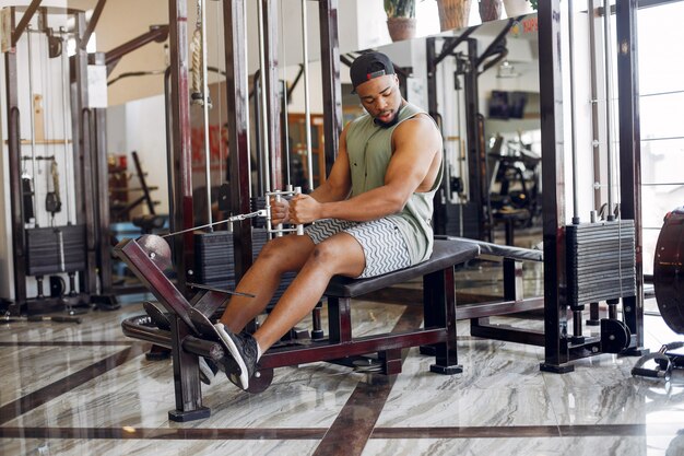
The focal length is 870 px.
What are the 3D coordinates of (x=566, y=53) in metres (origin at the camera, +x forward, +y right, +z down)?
(5.54, 1.42, -1.11)

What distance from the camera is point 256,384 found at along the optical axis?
9.98 feet

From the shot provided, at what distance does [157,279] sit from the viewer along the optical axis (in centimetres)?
282

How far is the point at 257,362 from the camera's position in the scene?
289cm

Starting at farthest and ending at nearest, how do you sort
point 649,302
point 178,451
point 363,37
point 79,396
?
point 363,37 → point 649,302 → point 79,396 → point 178,451

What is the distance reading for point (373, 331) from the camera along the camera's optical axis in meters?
4.60

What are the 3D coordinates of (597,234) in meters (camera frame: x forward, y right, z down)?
(3.49, 1.02, 0.03)

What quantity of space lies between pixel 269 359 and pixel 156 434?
464 mm

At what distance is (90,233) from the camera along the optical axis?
19.6 ft

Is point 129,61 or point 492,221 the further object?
point 129,61

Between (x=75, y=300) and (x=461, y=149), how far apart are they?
4079mm

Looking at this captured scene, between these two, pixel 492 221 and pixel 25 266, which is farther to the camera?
pixel 492 221

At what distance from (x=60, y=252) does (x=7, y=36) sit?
144cm

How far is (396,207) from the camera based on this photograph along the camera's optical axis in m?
3.15

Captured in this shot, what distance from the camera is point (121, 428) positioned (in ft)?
9.43

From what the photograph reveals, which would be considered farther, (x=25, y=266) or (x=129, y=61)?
(x=129, y=61)

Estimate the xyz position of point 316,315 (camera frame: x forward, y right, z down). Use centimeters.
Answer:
(402, -12, 40)

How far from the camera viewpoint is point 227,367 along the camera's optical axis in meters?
2.84

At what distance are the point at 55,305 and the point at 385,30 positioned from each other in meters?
3.09

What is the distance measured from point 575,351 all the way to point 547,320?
0.19 m

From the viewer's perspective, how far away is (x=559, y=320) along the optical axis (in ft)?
11.4

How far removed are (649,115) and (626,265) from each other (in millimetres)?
2314

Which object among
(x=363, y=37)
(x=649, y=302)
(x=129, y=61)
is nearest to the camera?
(x=649, y=302)
